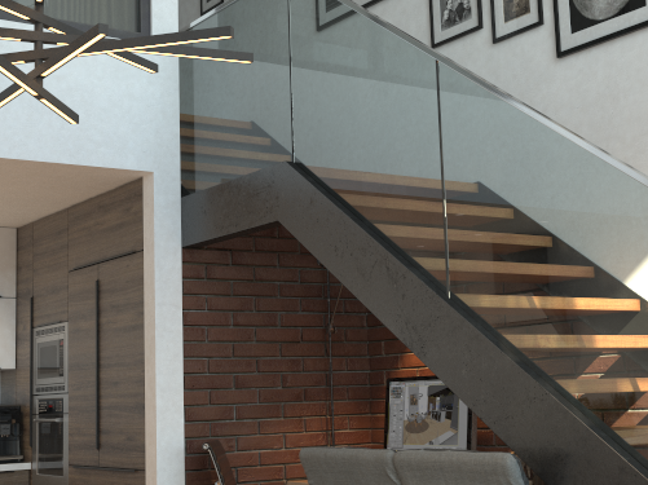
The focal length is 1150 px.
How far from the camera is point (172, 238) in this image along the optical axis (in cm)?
608

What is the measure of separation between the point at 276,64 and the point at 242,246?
1.23 m

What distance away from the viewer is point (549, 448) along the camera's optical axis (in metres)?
3.82

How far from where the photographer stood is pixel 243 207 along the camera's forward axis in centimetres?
557

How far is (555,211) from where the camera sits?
3.90 meters

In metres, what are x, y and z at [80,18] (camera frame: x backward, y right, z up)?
(-5.99, -1.27, 1.17)

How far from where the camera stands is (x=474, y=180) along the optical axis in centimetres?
426

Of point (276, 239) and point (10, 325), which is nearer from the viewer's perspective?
point (276, 239)

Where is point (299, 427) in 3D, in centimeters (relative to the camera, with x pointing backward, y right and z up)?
(-637, -14, -102)

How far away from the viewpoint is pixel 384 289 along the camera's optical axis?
461 cm

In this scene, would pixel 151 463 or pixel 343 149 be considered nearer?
pixel 343 149

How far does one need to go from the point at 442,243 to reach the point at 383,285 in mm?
354

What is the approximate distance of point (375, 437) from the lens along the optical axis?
660 cm

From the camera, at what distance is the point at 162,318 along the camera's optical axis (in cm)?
598

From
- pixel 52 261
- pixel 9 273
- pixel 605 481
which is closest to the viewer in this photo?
pixel 605 481

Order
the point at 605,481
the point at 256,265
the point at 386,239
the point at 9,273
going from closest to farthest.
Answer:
the point at 605,481
the point at 386,239
the point at 256,265
the point at 9,273

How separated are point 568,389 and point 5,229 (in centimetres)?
492

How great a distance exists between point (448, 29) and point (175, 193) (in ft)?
5.65

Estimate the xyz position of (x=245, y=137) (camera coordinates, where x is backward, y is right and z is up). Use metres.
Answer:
(-5.69, -0.39, 0.52)

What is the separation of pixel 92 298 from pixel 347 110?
2.39 metres

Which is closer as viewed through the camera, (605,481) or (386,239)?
(605,481)

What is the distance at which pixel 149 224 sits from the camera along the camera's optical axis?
607cm

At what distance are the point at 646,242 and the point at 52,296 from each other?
14.8 ft
